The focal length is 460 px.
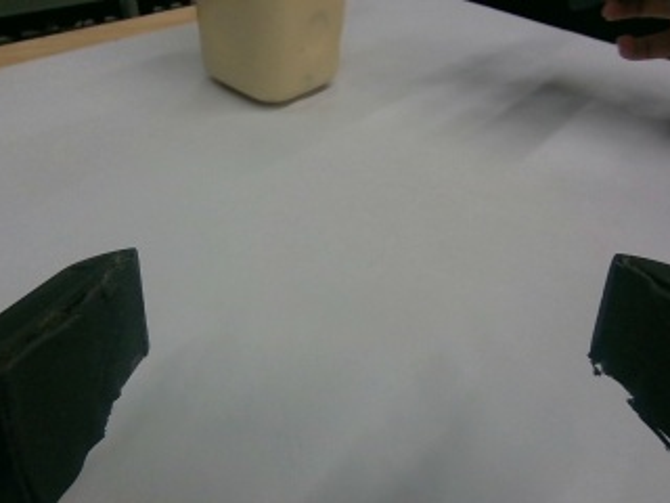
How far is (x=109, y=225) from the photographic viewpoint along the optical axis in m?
0.222

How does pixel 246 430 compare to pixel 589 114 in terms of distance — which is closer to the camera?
pixel 246 430

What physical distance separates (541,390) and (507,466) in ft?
0.121

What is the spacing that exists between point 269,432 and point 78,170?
0.616 feet

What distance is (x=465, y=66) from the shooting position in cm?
41.5

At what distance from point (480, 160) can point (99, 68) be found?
29.3 centimetres

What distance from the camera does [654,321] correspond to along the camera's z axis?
0.075 m

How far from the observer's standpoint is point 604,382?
0.186 metres

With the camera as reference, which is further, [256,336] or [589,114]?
[589,114]

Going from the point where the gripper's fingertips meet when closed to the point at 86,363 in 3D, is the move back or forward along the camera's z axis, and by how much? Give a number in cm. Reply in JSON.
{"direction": "back", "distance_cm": 4.5}

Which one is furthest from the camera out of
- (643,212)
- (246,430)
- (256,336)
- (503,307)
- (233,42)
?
(233,42)

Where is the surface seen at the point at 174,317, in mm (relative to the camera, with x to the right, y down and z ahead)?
(-66, 27, 187)

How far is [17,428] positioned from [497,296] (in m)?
0.196

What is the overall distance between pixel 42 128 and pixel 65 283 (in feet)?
0.854

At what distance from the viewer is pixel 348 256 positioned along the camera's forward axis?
22.3cm

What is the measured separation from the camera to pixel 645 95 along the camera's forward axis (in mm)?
406

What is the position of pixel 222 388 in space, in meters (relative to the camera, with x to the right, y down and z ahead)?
(-0.042, 0.051, 0.167)

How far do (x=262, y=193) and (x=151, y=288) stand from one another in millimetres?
83

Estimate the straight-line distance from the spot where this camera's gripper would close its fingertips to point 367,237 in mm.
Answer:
121

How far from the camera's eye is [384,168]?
11.08 inches

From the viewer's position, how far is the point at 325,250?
0.224 m

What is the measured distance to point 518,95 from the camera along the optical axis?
1.240ft

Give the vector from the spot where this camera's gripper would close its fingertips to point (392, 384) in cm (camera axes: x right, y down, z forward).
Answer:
(1.5, 4.4, 6.2)

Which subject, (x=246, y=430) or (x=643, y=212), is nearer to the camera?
(x=246, y=430)

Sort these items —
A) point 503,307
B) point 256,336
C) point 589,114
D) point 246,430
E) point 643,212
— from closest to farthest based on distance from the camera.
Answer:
point 246,430, point 256,336, point 503,307, point 643,212, point 589,114

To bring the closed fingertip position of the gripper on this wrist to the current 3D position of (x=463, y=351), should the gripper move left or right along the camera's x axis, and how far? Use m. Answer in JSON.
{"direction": "right", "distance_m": 0.046}

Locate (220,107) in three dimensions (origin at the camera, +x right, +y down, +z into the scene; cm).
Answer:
(-8.0, -10.1, 31.7)
